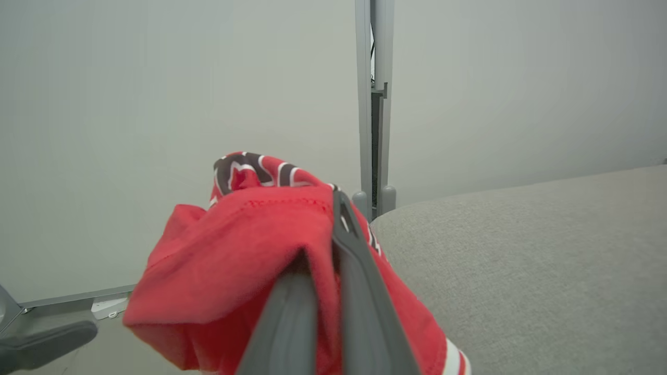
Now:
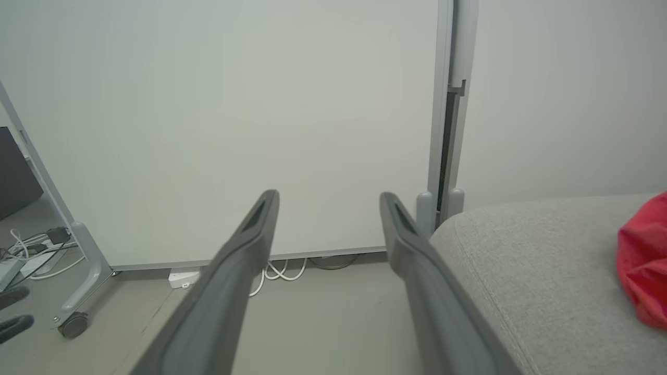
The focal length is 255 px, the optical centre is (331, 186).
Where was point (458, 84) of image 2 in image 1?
[381, 87]
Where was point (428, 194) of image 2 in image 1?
[362, 193]
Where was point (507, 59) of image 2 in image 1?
[423, 62]
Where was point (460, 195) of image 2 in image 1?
[392, 192]
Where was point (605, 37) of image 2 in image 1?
[509, 40]
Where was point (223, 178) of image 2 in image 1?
[141, 193]
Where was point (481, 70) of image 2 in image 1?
[401, 72]
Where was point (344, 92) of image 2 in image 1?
[268, 96]
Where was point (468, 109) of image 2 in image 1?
[392, 109]
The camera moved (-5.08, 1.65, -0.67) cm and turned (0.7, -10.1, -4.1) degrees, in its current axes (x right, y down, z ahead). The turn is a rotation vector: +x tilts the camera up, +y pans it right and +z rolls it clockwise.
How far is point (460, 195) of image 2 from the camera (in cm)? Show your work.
In image 1: (392, 192)
Lens distortion: small
Without the rotation = (392, 192) rotated by (-0.7, 10.1, 4.1) degrees = (441, 202)
Shift in x = 441 - 460 = -19 px
Pixels from centre = 441 - 331 = 110 px
Depth = (focal length * move right - pixels from centre * move ahead) / shift = (255 * (-5.08) - 110 * (-0.67)) / (-19) = (-1295.4 - (-73.7)) / (-19) = -1221.7 / (-19) = 64.3 cm
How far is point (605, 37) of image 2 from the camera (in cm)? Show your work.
In image 1: (509, 40)
Lens distortion: too large to triangulate
Depth: about 48.3 cm
